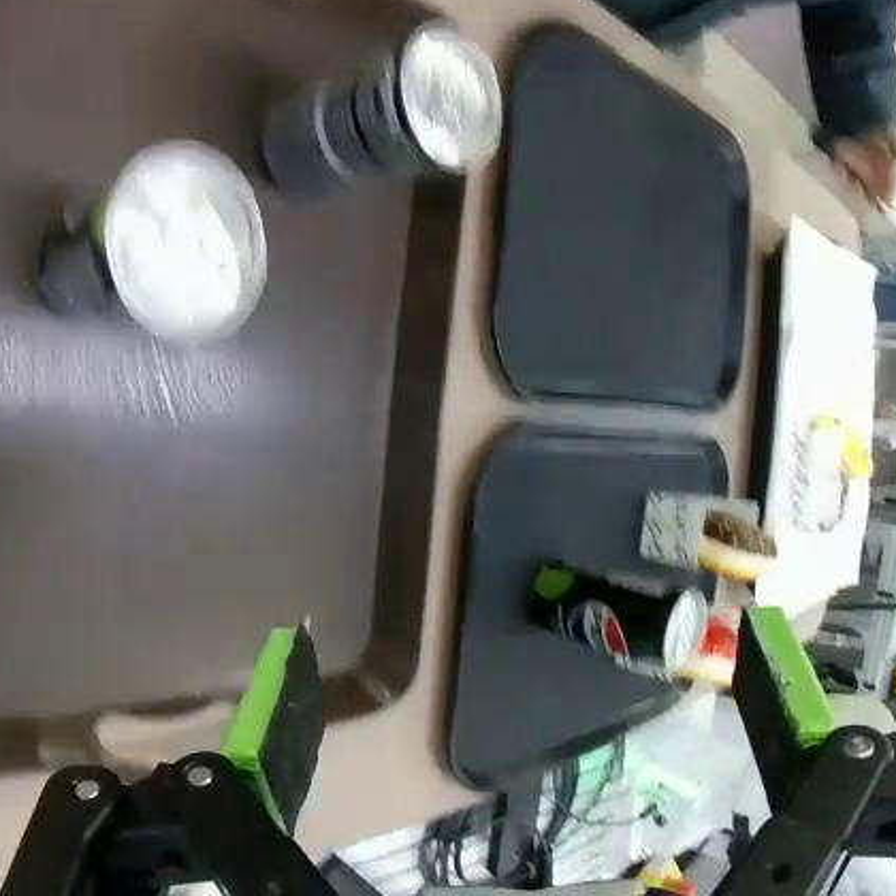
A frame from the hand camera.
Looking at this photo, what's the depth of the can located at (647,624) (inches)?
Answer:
About 18.3 inches.
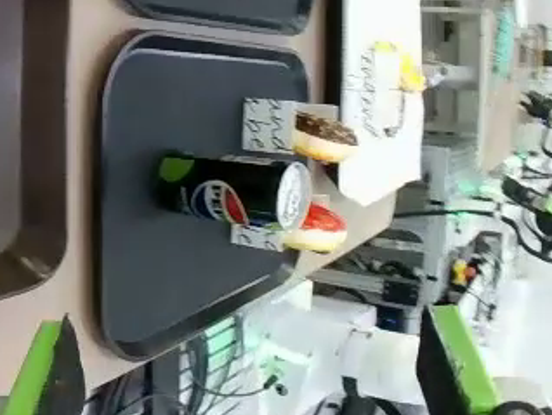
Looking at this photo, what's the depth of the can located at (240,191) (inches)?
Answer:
About 18.0 inches.
